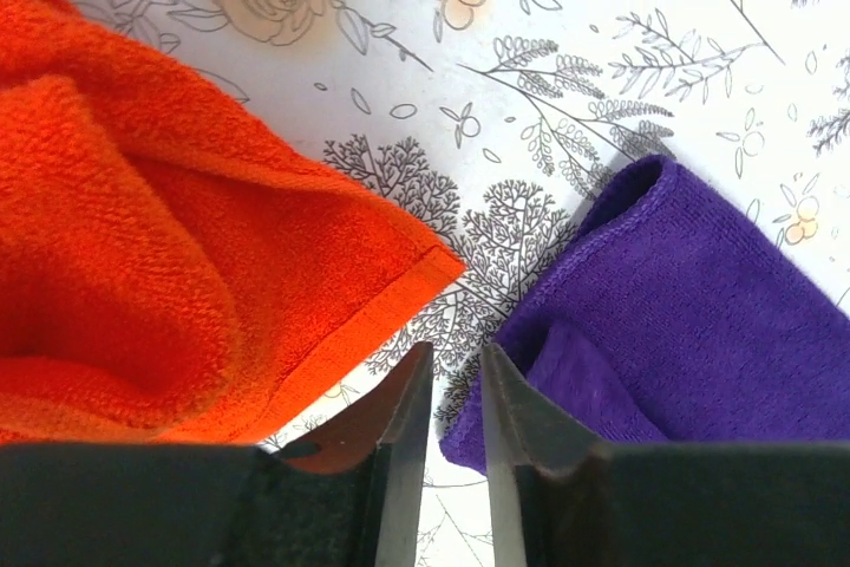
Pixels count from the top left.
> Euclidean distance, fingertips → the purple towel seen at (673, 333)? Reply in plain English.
The separation between the fingertips and the purple towel seen at (673, 333) measures 85 mm.
